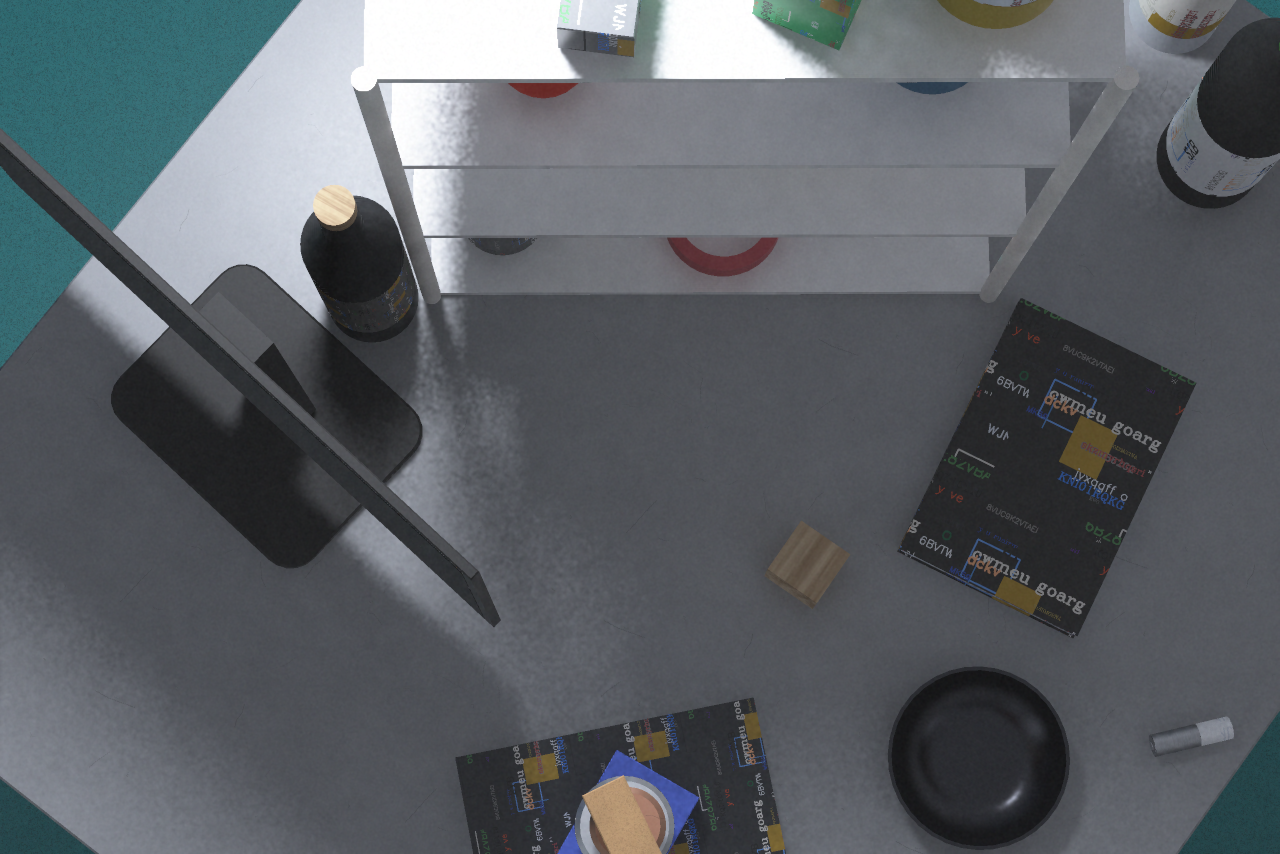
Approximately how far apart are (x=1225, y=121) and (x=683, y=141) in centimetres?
46.8

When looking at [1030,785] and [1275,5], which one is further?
[1275,5]

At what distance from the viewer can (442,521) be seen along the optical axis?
83.57 inches

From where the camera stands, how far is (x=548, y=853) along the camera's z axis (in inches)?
81.29

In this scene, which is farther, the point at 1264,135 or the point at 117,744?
the point at 117,744

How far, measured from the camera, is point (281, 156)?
217.4 centimetres

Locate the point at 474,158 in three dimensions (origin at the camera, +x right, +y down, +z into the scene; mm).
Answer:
(-113, -183, 1765)

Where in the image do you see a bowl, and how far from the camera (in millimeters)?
(978, 758), 2090 millimeters

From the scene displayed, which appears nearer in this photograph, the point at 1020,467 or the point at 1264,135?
the point at 1264,135

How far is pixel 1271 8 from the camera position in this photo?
303.0cm

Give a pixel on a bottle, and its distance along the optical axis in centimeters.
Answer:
[359,265], 193.9 centimeters

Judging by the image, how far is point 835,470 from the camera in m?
2.13

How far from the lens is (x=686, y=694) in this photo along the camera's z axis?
82.69 inches

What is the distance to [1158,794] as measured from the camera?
2.09 meters

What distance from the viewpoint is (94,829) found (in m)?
2.08

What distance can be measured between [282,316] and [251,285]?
37mm

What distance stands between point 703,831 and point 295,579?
388 millimetres

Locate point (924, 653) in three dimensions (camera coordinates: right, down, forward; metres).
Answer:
(0.231, 0.184, 2.108)

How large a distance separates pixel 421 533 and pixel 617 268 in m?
0.50
